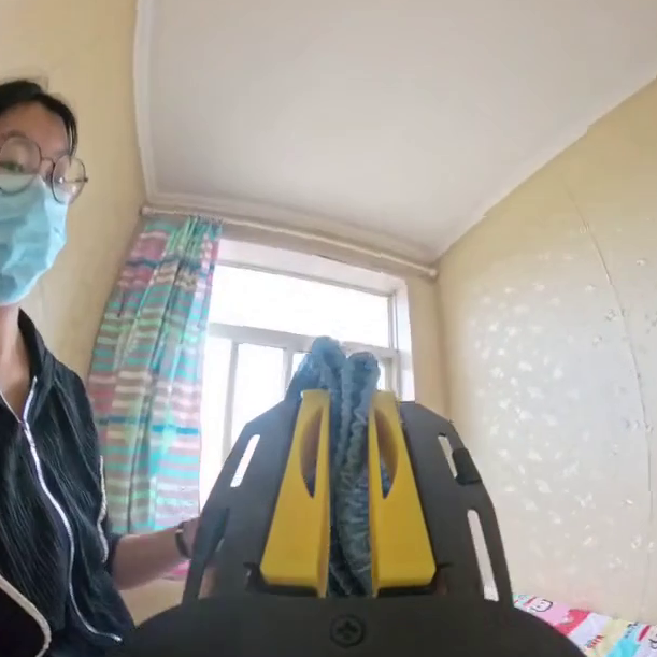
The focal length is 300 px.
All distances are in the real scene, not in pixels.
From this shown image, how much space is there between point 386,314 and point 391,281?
306mm

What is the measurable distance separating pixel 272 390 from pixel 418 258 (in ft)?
5.697

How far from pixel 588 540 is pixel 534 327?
1239 millimetres

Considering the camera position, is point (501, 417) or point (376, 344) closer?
point (501, 417)

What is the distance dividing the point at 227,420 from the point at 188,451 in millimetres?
452

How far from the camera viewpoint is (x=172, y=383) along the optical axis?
1609 millimetres

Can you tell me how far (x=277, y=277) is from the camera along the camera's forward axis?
8.299 ft

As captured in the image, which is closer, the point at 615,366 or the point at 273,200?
the point at 615,366

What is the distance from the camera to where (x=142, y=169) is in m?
1.799

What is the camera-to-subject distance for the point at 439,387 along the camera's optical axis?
2274mm

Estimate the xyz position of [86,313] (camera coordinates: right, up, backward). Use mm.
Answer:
(-1393, 163, -1454)

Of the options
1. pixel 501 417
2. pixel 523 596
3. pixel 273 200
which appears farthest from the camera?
pixel 273 200

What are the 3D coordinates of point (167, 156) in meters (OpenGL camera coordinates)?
(-1.126, 1.265, -1.850)

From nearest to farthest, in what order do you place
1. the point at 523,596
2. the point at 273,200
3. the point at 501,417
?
the point at 523,596, the point at 501,417, the point at 273,200

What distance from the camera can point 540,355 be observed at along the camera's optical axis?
150.1 centimetres

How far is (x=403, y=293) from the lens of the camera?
2624mm

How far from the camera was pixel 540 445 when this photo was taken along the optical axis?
133.5cm

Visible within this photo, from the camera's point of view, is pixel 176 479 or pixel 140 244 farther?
pixel 140 244

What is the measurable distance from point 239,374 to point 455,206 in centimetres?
209.3

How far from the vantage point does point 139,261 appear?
72.87 inches

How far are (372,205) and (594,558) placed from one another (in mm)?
2692

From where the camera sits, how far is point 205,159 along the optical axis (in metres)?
1.924

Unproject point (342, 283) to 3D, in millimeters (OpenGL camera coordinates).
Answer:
(120, 401, -2677)
